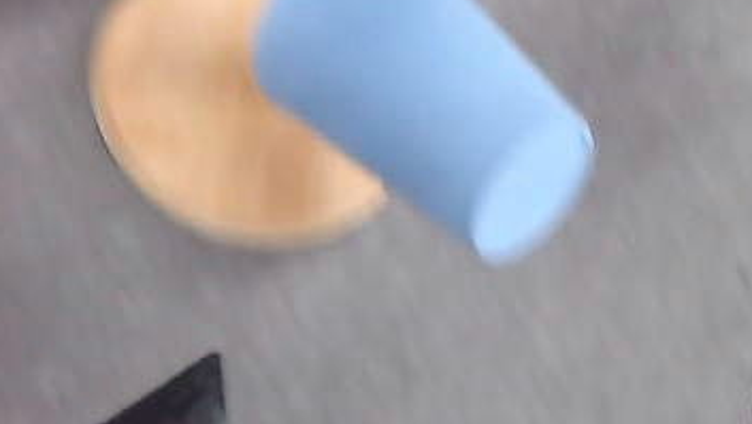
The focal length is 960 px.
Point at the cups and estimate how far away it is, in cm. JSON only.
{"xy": [420, 92], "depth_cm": 31.3}
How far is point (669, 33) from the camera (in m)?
0.600
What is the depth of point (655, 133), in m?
0.561
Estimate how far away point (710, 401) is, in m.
0.498
